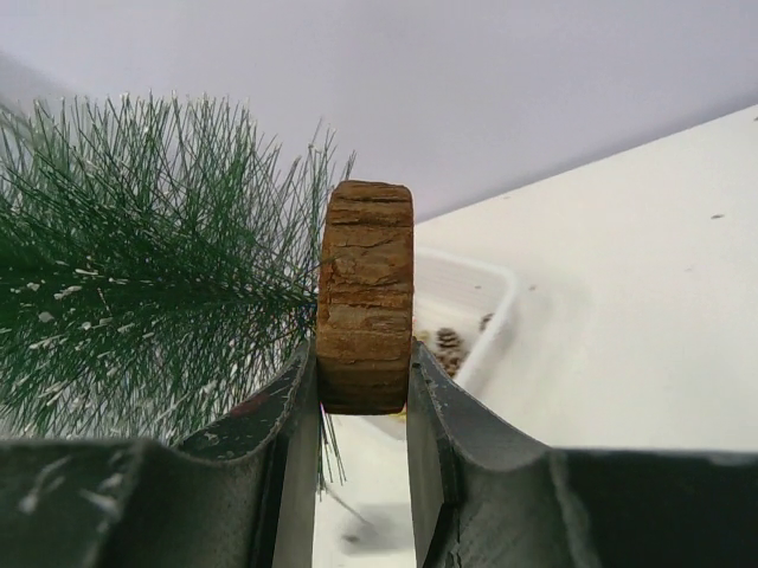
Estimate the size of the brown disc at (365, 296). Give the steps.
Physical span ≈ 6.7 cm
Endpoints: (361, 413), (369, 182)
Span in pixels = √((369 − 361)² + (413 − 182)²) = 231 px
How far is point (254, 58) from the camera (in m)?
0.699
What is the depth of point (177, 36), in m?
0.684
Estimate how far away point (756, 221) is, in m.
0.555
